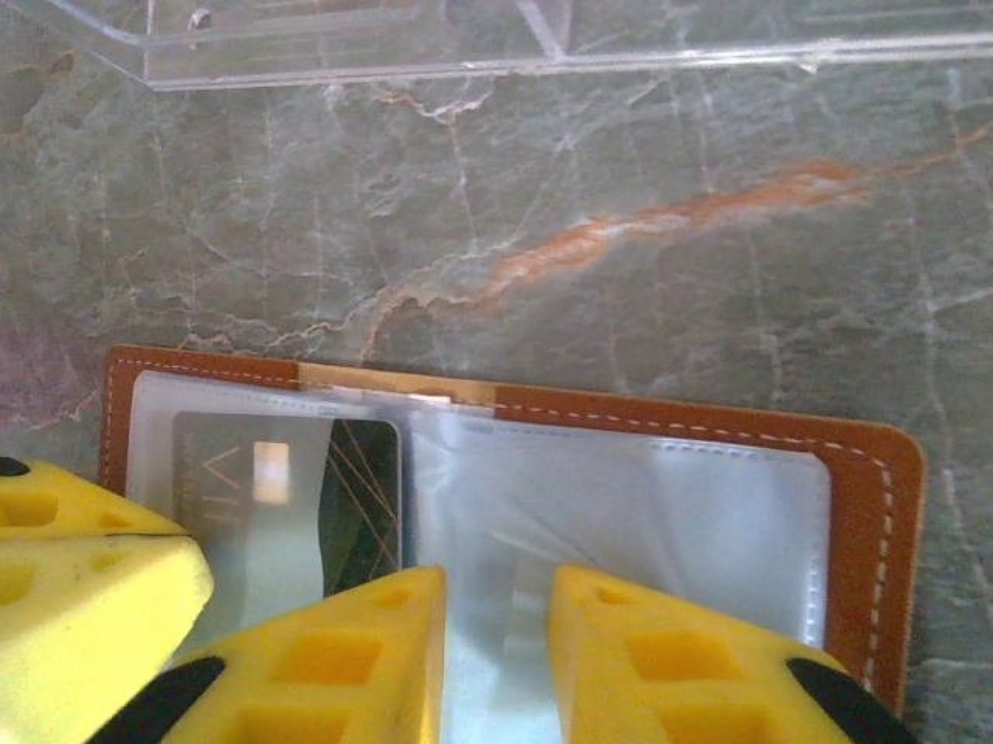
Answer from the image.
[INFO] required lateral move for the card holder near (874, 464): right
